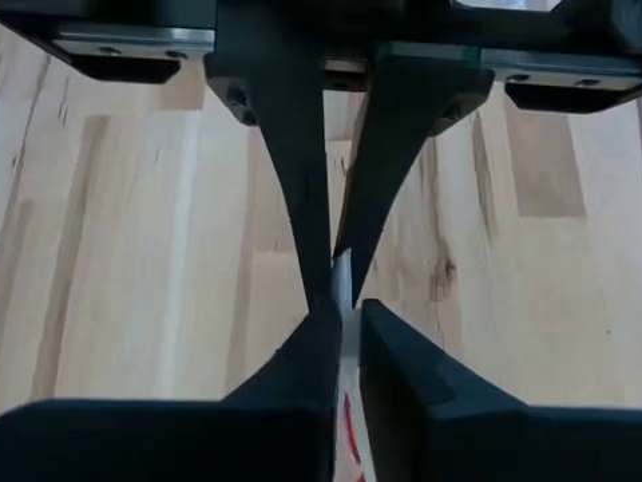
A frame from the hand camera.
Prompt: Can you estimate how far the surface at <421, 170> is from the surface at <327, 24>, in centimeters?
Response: 20.0 cm

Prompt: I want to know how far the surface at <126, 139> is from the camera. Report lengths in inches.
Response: 12.3 in

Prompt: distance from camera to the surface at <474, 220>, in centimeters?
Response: 28.9 cm

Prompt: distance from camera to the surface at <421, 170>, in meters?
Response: 0.301 m

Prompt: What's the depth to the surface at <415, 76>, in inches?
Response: 4.3 in

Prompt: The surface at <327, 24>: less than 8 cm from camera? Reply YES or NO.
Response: NO

